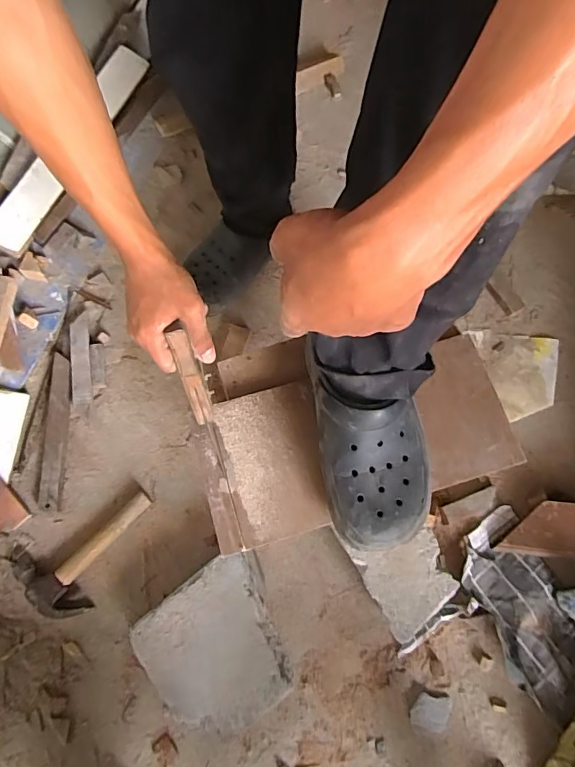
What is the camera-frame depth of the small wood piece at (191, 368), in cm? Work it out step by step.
Opposite edges: (172, 324), (208, 422)
Physical size parallel to the image plane: about 10.6 cm
Apparent size = sqrt((208 - 172)^2 + (422 - 324)^2) = 104 px
Focal length: about 480 px
Distance from the camera = focal length * physical size / apparent size = 480 * 10.6 / 104 = 48.9 cm
